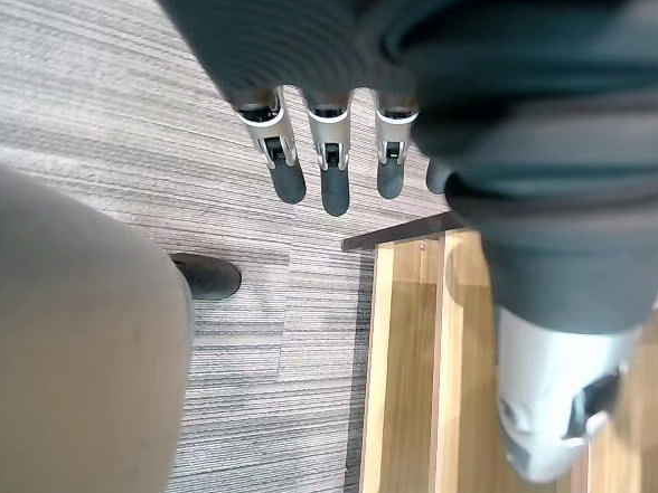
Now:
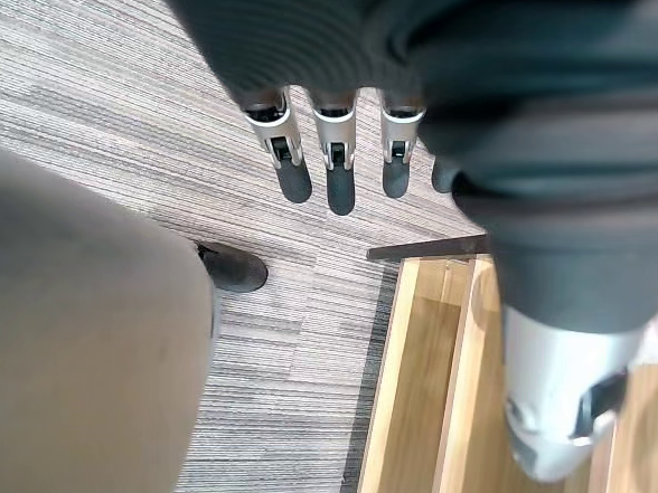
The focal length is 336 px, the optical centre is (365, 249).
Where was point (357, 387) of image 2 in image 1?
[349, 378]
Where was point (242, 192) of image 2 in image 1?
[201, 198]
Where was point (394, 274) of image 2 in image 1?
[371, 261]
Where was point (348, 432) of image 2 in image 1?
[345, 423]
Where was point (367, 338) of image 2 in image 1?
[352, 328]
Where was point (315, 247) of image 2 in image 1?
[286, 245]
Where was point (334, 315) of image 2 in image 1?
[316, 311]
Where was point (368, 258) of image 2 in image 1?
[343, 249]
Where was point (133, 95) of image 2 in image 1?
[69, 110]
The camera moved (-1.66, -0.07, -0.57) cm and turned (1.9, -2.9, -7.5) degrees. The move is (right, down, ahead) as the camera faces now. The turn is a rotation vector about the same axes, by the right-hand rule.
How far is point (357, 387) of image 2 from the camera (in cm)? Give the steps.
In image 1: (349, 378)
Lens distortion: small
Corrected for the turn = (349, 378) rotated by (-1.9, 2.9, 7.5) degrees = (348, 388)
Shift in x = 348 - 357 = -9 px, too small to triangulate
Estimated depth ≈ 60.9 cm
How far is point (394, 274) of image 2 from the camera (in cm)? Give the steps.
In image 1: (371, 261)
Lens distortion: small
Corrected for the turn = (371, 261) rotated by (-1.9, 2.9, 7.5) degrees = (386, 274)
Shift in x = 386 - 394 = -8 px, too small to triangulate
Estimated depth ≈ 64.8 cm
